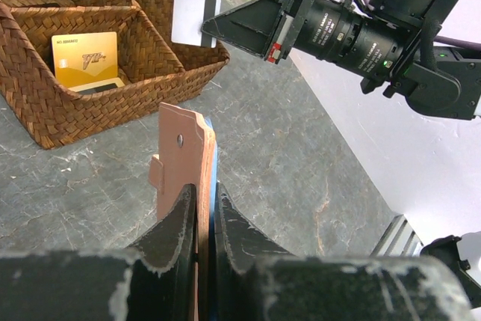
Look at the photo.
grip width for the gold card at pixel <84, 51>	5.2 cm
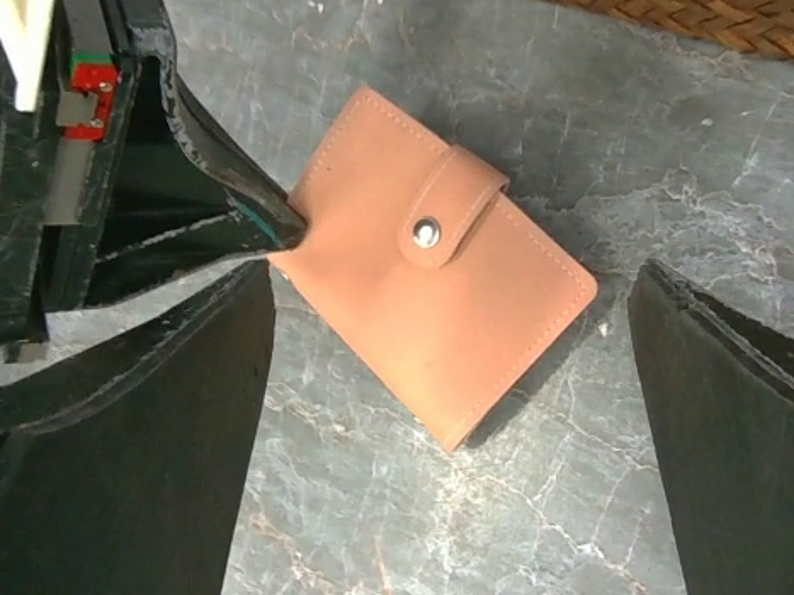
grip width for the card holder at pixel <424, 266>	10.4 cm
